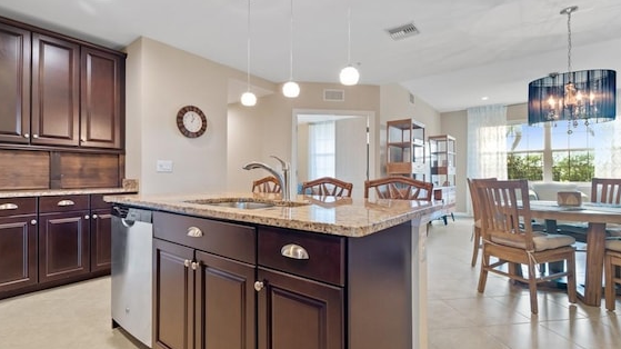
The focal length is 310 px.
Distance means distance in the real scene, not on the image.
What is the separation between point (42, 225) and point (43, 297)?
0.61 metres

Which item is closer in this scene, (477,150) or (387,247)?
(387,247)

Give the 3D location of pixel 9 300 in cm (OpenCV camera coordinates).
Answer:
(-245, 103, 251)

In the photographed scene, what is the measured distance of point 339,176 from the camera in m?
5.42

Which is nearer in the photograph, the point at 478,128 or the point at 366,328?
the point at 366,328

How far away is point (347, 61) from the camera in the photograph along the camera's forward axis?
4087mm

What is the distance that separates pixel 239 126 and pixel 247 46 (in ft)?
7.02

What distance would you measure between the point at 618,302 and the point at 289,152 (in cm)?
389

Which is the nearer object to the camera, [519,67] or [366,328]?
[366,328]

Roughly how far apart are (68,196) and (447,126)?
7.81 meters

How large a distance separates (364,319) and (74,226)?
2.99 m

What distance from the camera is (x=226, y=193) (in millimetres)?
2354

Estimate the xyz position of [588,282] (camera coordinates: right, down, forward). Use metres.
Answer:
(2.13, 0.83, 2.39)

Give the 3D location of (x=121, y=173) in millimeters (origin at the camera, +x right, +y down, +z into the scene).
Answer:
(-2129, -5, 3501)

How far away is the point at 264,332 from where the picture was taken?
114 cm

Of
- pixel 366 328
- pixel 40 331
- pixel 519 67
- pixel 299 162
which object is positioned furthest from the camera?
pixel 299 162

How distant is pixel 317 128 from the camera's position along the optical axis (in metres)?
6.04

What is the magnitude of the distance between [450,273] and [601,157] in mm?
5315

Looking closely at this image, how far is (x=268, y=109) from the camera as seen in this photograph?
5.09m

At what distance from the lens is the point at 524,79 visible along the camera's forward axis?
520 centimetres

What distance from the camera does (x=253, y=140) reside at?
5.26m

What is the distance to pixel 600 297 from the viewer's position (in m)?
2.36

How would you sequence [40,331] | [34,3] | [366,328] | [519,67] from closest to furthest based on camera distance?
[366,328] → [40,331] → [34,3] → [519,67]
